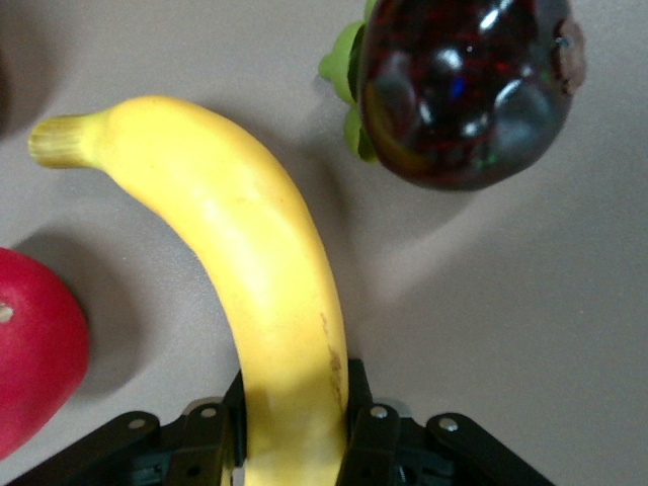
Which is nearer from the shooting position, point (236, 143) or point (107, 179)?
point (236, 143)

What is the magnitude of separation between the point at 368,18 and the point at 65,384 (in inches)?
6.08

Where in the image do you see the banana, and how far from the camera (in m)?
(263,273), 0.116 m

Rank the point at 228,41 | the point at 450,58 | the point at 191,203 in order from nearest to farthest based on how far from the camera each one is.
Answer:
the point at 450,58
the point at 191,203
the point at 228,41

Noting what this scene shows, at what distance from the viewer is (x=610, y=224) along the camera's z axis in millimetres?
136

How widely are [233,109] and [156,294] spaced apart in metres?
0.081

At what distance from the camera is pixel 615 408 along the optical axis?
0.145 meters

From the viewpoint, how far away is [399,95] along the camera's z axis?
0.093 m

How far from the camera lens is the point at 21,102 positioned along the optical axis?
0.522 feet

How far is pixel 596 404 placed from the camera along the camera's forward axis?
5.72 inches

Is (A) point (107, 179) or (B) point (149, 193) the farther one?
(A) point (107, 179)

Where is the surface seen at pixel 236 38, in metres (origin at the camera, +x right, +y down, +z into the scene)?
(-0.033, -0.077, 0.144)

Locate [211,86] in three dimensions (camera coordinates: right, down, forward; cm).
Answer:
(-4.4, -6.1, 14.7)

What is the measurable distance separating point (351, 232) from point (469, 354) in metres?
0.065

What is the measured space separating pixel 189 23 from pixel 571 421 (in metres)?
0.207

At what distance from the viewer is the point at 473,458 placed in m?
0.096

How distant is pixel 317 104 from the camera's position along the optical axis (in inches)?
5.63

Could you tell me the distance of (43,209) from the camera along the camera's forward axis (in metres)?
0.164
